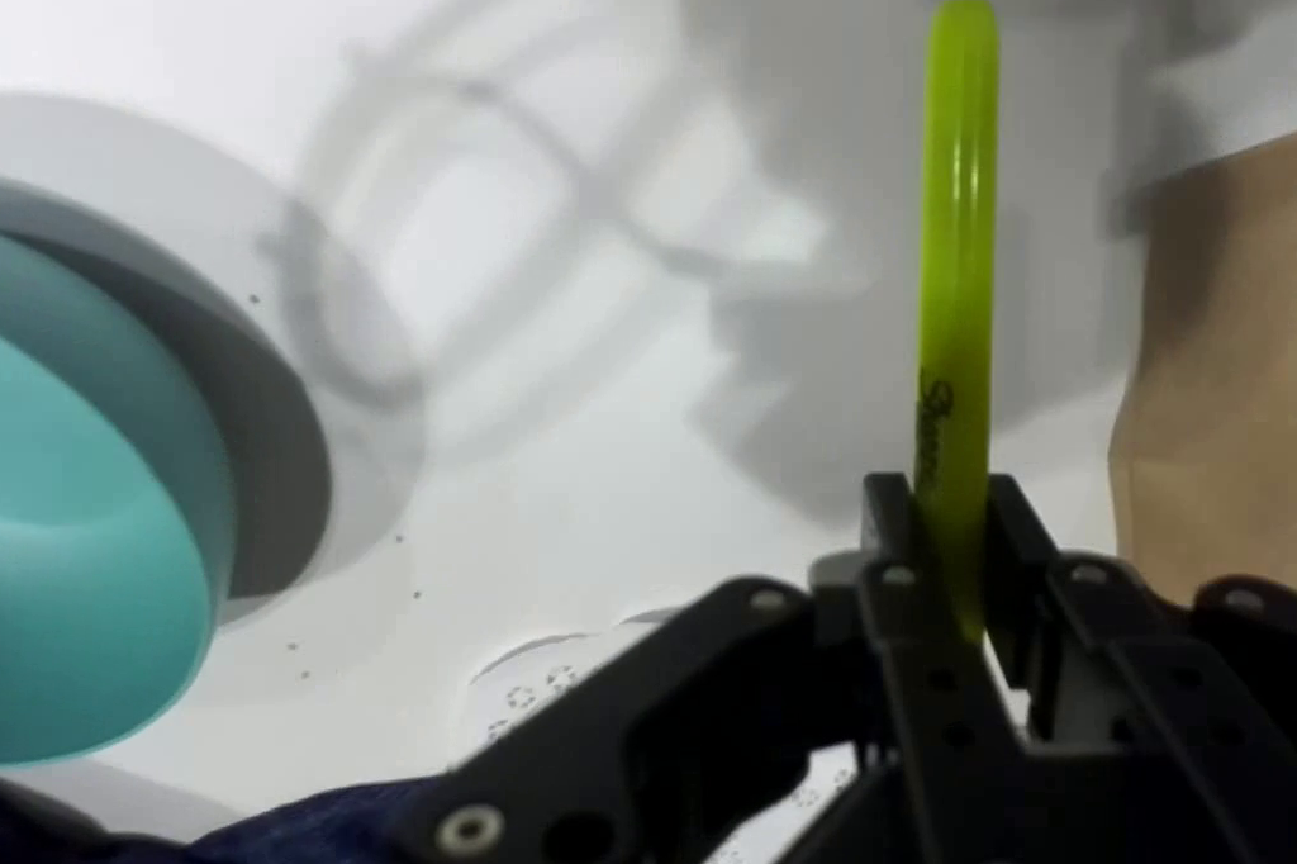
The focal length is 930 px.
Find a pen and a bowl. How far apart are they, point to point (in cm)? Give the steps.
Pen: pixel (959, 231), depth ≈ 14.4 cm
Bowl: pixel (66, 522), depth ≈ 30.7 cm
Gap across the image ≈ 26.8 cm
Depth gap = 30.7 - 14.4 = 16.3 cm
Straight-line distance = √(gap across the image² + depth gap²) = √(26.8² + 16.3²) = 31.4 cm
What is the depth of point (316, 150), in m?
0.251
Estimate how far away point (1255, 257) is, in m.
0.295
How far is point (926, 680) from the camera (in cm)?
9.7
